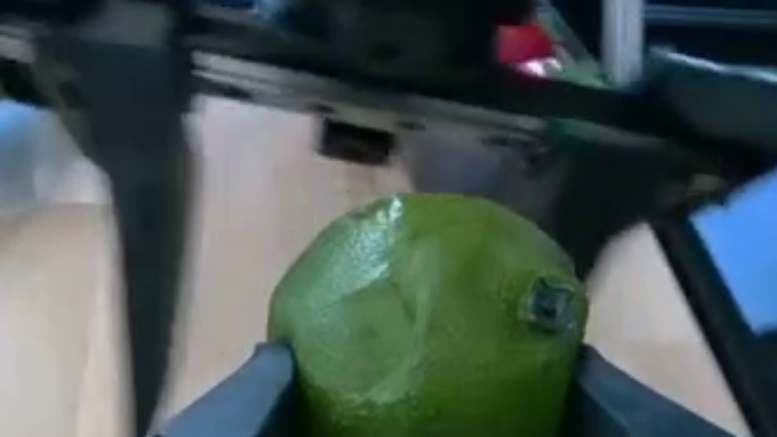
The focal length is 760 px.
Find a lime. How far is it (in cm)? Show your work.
Position in the image: (426, 354)
Edges: (294, 354), (578, 354)
Apparent size = 578 - 294 = 284 px
Actual size: about 3.6 cm
Distance from the camera = focal length * actual size / apparent size = 760 * 3.6 / 284 = 9.6 cm
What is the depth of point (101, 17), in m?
0.149
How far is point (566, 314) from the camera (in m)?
0.096
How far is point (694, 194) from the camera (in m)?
0.161
